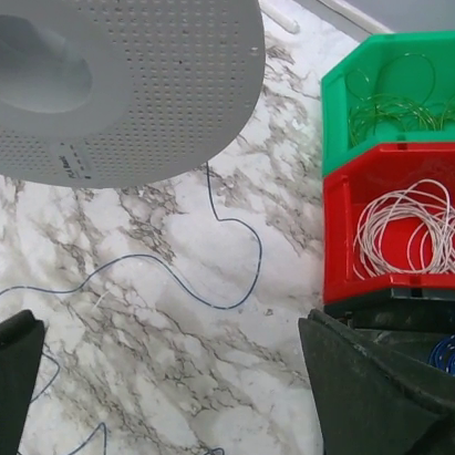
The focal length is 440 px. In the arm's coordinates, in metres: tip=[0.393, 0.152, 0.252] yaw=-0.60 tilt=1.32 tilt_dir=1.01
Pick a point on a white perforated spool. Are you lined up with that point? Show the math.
White perforated spool: pixel (122, 90)
Where the gripper would land if lowered vertically: (231, 409)
Gap right in the image: about -0.020 m
Gap up in the image: about 0.100 m
Image right, in the arm's axes = (cos(yaw), sin(yaw)) = (cos(-0.60), sin(-0.60)) = (0.825, -0.565)
Image up, in the arm's axes = (-sin(yaw), cos(yaw)) = (0.565, 0.825)
Move = gap right * image right + gap up * image up = -0.020 * (0.825, -0.565) + 0.100 * (0.565, 0.825) = (0.040, 0.094) m
Goal = tip + move = (0.393, 0.152) + (0.040, 0.094) = (0.433, 0.246) m
Length of the move = sqrt(0.040^2 + 0.094^2) = 0.102 m
Lined up (within 0.02 m)? 0.102 >= 0.02, so no
